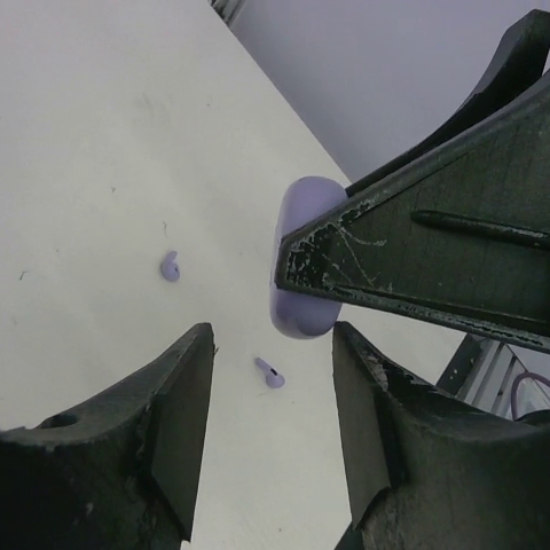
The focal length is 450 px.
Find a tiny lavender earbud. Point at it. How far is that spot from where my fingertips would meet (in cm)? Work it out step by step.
Where the fingertips would meet: at (271, 332), depth ≈ 14.9 cm
Tiny lavender earbud: at (275, 380), depth ≈ 39.5 cm
Forward = object depth - fingertip depth = 39.5 - 14.9 = 24.6 cm
Right of the fingertips ≈ 0.0 cm
Down from the fingertips ≈ 7.5 cm
Total distance = sqrt(forward^2 + right^2 + down^2) = sqrt(24.6^2 + 0.0^2 + 7.5^2) = 25.7 cm
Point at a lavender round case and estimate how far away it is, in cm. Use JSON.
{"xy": [300, 315], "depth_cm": 11.5}
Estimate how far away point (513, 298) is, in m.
0.10
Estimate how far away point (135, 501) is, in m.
0.07
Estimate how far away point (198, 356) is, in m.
0.12
